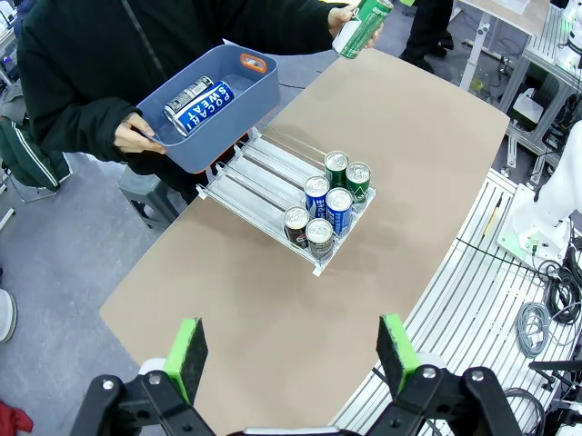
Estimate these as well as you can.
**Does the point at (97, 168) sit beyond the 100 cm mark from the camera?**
Yes.

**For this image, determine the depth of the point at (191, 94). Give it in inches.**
It's 24.8 in away.

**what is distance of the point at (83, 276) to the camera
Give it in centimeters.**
It's 175.5 cm away.

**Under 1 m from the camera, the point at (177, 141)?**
Yes.

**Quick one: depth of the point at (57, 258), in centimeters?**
About 183.1 cm.

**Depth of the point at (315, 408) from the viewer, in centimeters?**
It's about 59.5 cm away.

